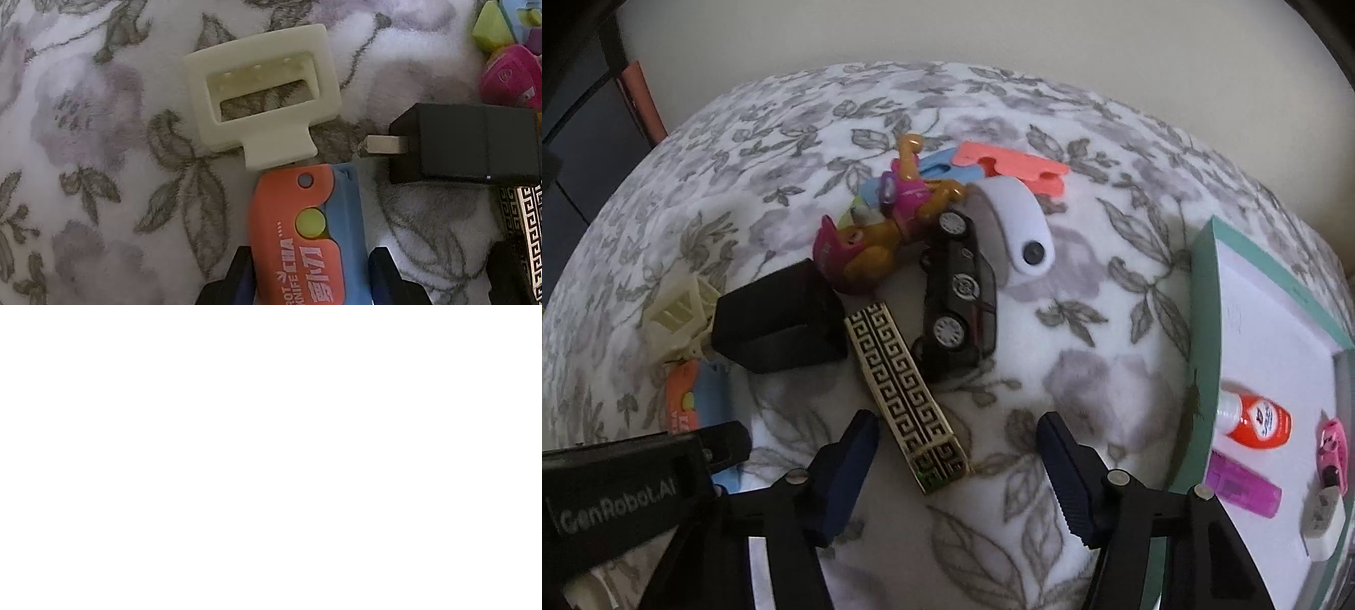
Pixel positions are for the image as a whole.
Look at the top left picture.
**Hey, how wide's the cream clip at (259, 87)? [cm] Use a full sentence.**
The cream clip at (259, 87) has a width of 5.0 cm.

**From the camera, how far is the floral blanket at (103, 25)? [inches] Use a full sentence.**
The floral blanket at (103, 25) lies at roughly 4.9 in from the camera.

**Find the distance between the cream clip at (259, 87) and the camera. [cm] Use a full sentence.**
The distance from the camera to the cream clip at (259, 87) is 12.0 cm.

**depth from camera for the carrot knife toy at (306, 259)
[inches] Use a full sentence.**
From the lens, the carrot knife toy at (306, 259) is about 4.1 in away.

